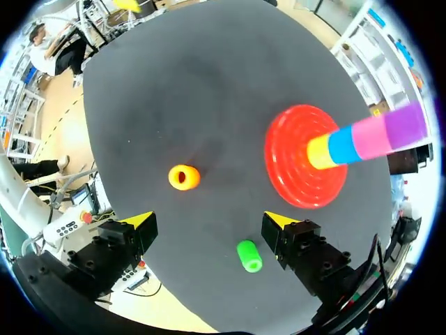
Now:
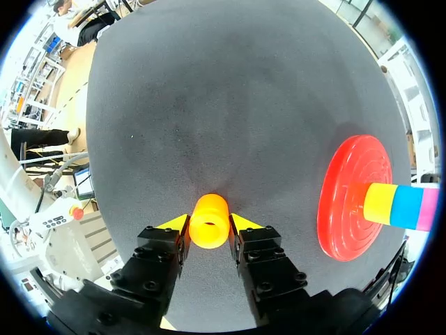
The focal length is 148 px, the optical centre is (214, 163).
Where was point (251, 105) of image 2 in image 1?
[207, 103]
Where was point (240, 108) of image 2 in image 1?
[200, 106]
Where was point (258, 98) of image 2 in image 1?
[211, 97]
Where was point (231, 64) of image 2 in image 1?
[192, 78]
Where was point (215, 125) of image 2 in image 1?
[185, 120]
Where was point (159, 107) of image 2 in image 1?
[147, 114]
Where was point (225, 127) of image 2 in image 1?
[191, 120]
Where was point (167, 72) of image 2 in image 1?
[150, 89]
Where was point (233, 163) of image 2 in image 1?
[199, 141]
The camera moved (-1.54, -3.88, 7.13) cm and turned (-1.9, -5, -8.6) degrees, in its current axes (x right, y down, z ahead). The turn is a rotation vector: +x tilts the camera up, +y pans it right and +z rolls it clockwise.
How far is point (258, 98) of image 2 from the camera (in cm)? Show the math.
Match in image 1: (211, 97)
Lens distortion: too large to triangulate
Depth by eye ≈ 13.4 cm
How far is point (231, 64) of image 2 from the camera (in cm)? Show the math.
Match in image 1: (192, 78)
Lens distortion: too large to triangulate
Depth by eye ≈ 13.9 cm
